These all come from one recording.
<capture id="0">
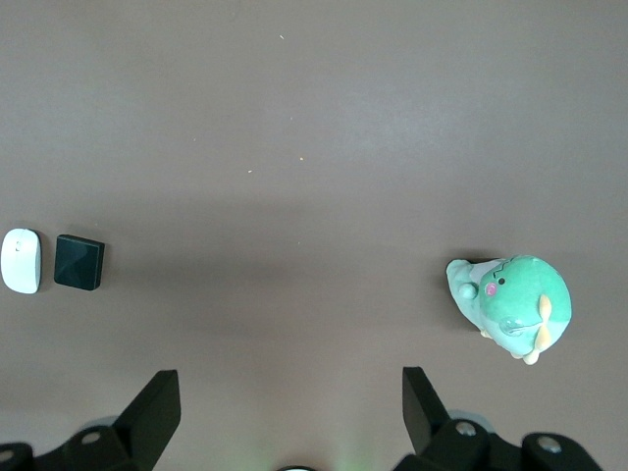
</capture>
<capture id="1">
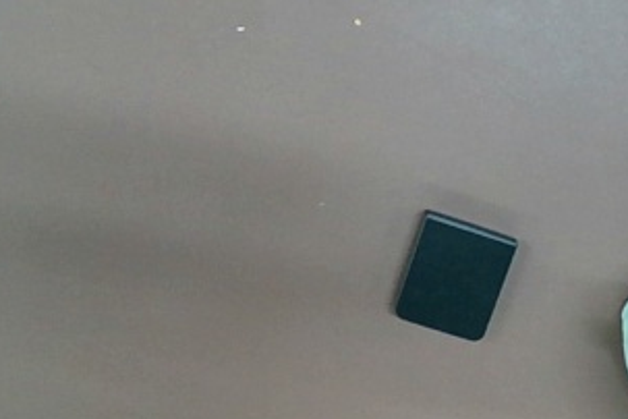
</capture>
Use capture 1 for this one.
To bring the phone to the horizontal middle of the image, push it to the left.
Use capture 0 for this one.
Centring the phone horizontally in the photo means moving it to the right.
